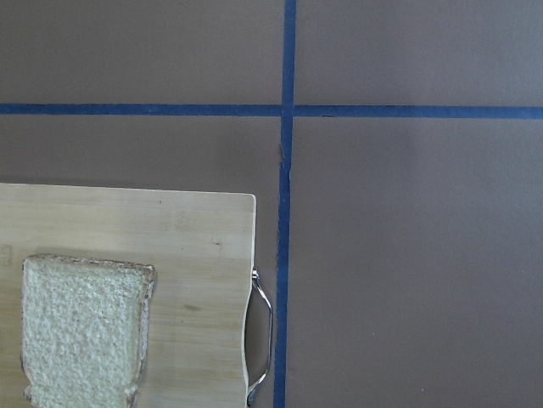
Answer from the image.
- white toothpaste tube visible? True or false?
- false
